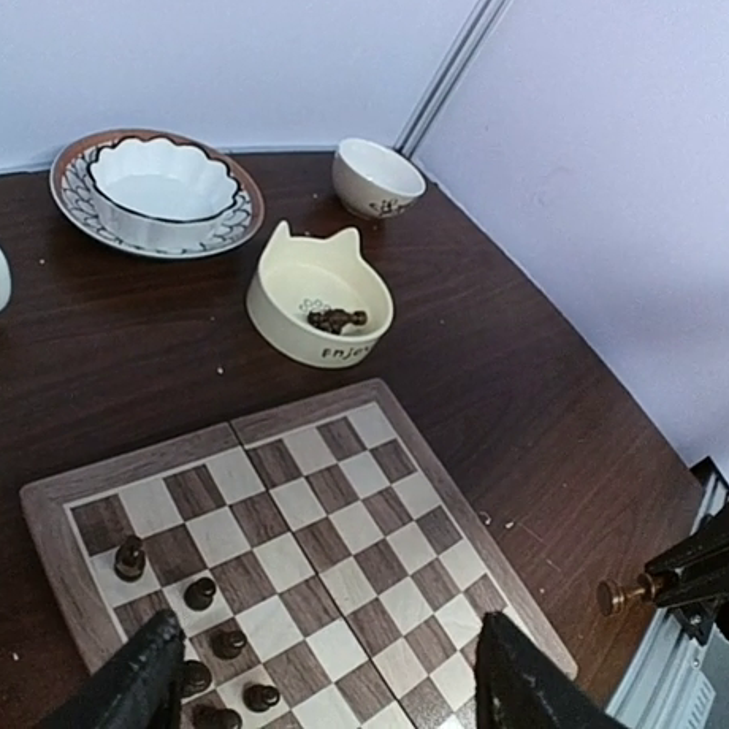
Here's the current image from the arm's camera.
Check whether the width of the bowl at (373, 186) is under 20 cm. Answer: Yes.
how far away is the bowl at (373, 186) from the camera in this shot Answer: 57.1 cm.
